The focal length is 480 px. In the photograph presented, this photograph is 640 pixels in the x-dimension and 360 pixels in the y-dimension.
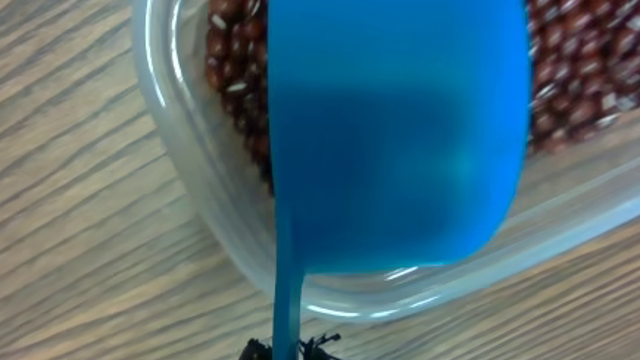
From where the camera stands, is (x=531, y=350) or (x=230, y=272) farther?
(x=531, y=350)

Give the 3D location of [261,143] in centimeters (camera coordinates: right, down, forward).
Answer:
(-1.8, -1.1, 14.7)

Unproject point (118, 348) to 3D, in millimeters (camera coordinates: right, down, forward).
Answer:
(-85, 71, 194)

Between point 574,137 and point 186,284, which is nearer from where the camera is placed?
point 574,137

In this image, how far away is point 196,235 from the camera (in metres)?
0.19

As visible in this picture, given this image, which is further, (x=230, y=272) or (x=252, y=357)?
(x=230, y=272)

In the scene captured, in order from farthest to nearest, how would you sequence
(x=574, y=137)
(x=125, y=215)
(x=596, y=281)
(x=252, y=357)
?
(x=596, y=281)
(x=125, y=215)
(x=574, y=137)
(x=252, y=357)

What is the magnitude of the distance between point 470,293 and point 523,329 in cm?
3.1

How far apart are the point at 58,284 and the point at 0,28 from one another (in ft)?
0.33

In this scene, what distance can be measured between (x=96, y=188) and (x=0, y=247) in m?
0.05

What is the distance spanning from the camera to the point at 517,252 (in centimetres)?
20.4

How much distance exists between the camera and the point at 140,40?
17.4 cm

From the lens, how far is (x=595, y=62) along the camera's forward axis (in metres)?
0.15

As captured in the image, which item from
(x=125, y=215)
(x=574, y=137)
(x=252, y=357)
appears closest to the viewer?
(x=252, y=357)

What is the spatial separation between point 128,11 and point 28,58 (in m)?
0.04

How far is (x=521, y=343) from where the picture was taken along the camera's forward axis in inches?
8.35

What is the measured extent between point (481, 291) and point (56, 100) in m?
0.19

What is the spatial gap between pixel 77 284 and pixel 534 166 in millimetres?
192

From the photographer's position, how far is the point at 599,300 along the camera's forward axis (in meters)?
0.21

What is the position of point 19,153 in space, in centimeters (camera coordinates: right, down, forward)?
(-11.5, -1.0, 17.7)

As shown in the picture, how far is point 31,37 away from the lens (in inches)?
6.69

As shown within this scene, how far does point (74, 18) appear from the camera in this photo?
0.17m

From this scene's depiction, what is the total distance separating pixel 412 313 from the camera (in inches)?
8.05
